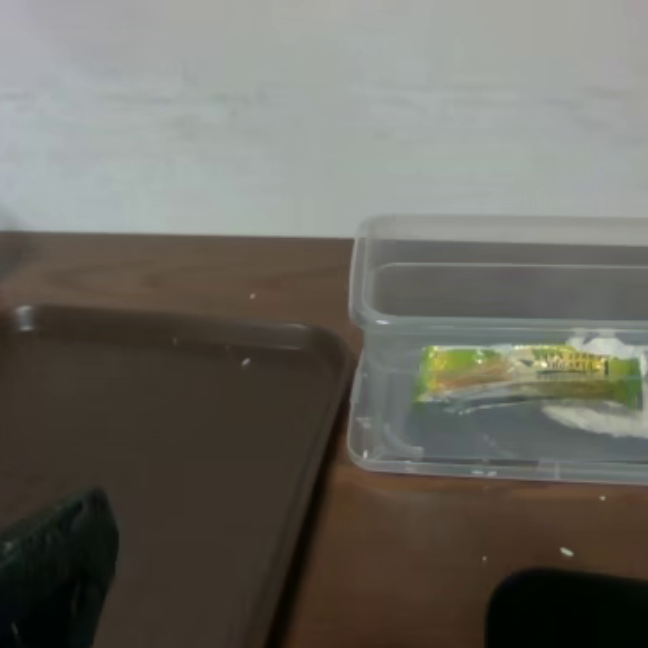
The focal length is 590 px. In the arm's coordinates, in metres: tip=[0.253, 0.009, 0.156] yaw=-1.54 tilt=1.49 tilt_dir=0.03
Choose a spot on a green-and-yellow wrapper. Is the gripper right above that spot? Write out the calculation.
Green-and-yellow wrapper: at (474, 377)
Where the gripper would land: below the picture
Offset right in the picture: about 0.047 m
Offset up in the picture: about 0.224 m
Picture right, in the arm's axes = (cos(yaw), sin(yaw)) = (cos(-1.54), sin(-1.54)) = (0.031, -1.000)
Picture up, in the arm's axes = (-sin(yaw), cos(yaw)) = (1.000, 0.031)
Move = offset right * picture right + offset up * picture up = 0.047 * (0.031, -1.000) + 0.224 * (1.000, 0.031) = (0.225, -0.040) m
Target = tip + move = (0.253, 0.009) + (0.225, -0.040) = (0.478, -0.031) m
Length of the move = sqrt(0.225^2 + (-0.040)^2) = 0.229 m
Lined up (within 0.02 m)? 0.229 >= 0.02, so no
